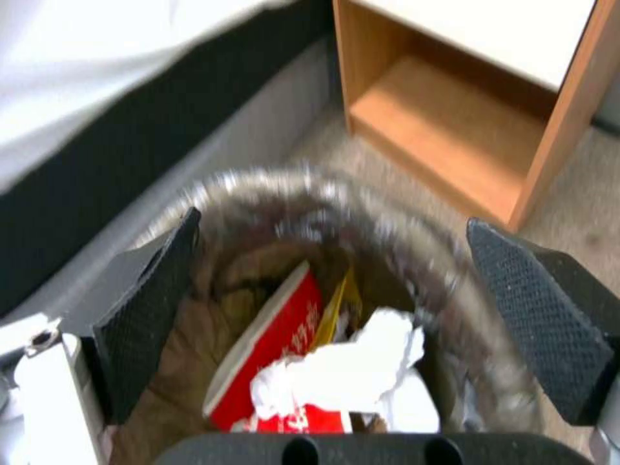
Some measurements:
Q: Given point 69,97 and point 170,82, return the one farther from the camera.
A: Point 170,82, it's more distant.
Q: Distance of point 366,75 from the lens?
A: About 0.637 m.
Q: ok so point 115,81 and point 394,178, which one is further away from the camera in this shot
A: I'd go with point 394,178.
